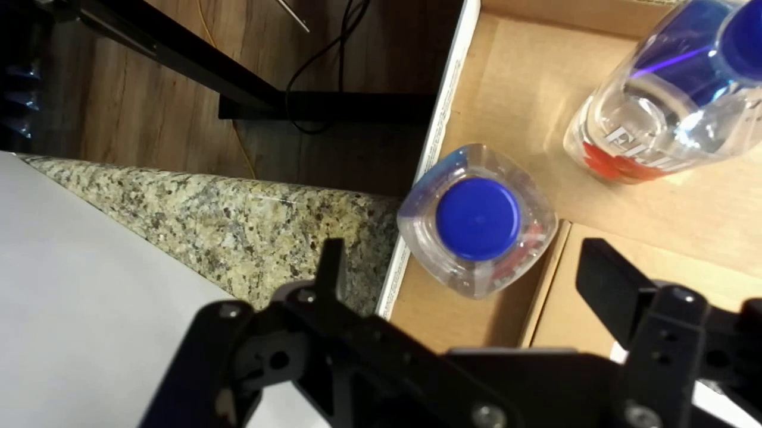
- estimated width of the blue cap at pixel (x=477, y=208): 3 centimetres
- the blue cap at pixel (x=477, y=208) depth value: 15 centimetres
